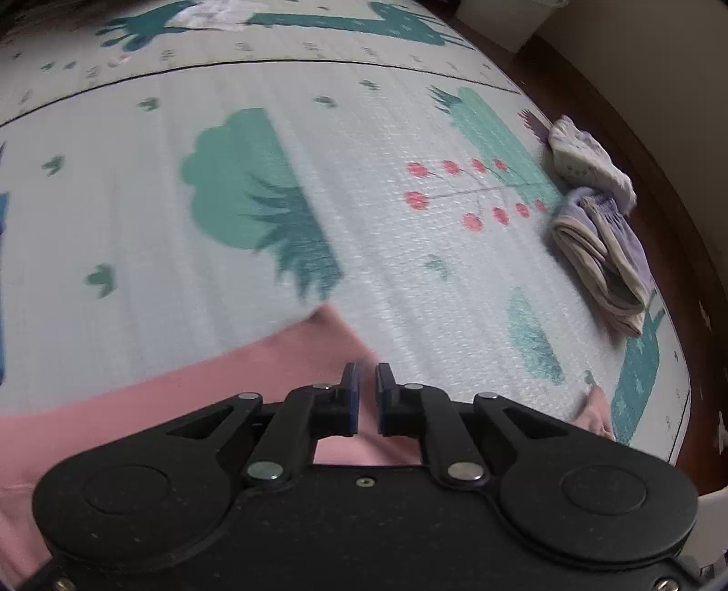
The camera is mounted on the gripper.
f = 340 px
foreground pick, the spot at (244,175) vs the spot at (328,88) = spot at (244,175)
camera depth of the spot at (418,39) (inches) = 22
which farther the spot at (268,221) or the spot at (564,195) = spot at (564,195)
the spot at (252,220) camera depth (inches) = 9
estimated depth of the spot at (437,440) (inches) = 3
